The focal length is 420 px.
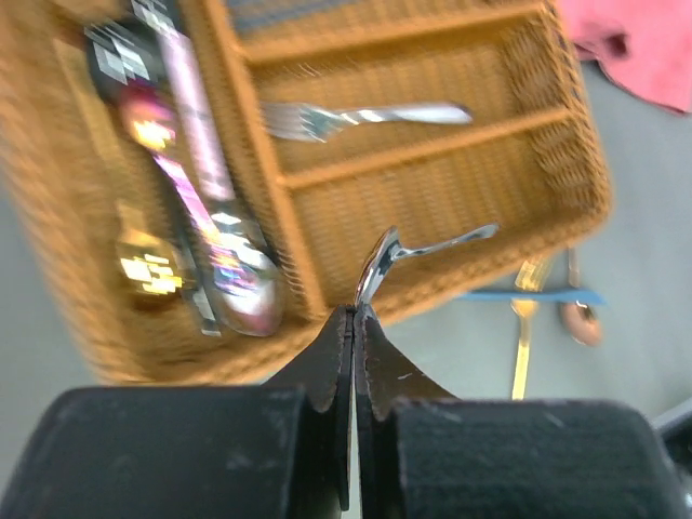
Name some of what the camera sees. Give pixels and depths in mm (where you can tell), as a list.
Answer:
- silver fork (368, 114): 339 mm
- silver spoon (380, 264)

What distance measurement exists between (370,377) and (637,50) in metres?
0.534

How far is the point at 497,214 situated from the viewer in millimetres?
376

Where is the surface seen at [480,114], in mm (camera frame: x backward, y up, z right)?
(-378, 131, 116)

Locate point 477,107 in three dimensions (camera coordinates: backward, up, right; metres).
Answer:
(-0.378, 0.137, 0.113)

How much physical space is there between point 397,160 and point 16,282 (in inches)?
10.13

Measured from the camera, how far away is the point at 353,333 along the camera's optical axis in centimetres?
11.4

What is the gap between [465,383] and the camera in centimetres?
36.5

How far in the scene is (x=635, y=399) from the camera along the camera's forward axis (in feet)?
1.414

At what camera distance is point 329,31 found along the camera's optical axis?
335 millimetres

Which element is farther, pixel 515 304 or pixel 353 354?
pixel 515 304

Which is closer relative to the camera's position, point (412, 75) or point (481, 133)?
point (481, 133)

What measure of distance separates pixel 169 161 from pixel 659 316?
500 mm

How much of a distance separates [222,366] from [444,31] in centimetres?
28.4

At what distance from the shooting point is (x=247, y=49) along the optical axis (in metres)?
0.261

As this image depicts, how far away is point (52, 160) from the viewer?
231 mm

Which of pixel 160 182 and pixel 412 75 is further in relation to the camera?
pixel 412 75

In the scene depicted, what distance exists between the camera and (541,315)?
0.397 metres
